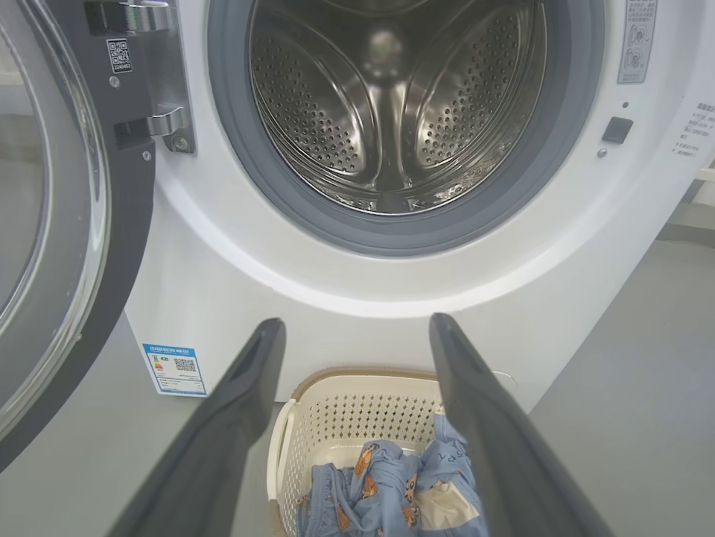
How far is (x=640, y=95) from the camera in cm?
29.5

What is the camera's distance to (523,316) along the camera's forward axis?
440 millimetres

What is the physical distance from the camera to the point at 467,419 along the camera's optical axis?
79 mm

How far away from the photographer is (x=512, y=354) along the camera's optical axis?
488 millimetres

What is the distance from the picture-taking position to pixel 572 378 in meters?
0.669

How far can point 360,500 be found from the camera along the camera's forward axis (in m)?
0.422

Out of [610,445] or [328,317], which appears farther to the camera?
[610,445]

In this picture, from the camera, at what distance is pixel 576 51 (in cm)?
27.4

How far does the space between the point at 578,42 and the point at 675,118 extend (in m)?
0.112

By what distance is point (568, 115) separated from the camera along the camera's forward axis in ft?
0.993

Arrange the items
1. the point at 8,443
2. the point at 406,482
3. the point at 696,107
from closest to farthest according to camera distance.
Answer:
the point at 8,443 < the point at 696,107 < the point at 406,482

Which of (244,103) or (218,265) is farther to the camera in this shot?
(218,265)

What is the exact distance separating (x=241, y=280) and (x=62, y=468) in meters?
0.359

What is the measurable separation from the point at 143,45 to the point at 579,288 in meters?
0.469

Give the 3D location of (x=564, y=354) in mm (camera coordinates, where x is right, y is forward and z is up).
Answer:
(280, 489, -116)

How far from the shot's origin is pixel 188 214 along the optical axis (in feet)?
1.149

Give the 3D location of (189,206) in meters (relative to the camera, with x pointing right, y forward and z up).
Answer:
(-0.159, 0.349, 0.059)

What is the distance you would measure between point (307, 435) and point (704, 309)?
3.359ft

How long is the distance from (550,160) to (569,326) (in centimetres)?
22.9

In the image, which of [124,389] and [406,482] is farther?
[124,389]

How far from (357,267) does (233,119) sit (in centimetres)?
19.3

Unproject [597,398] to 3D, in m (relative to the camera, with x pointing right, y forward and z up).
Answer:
(0.428, 0.642, -0.232)

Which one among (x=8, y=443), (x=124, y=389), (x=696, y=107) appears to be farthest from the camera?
(x=124, y=389)
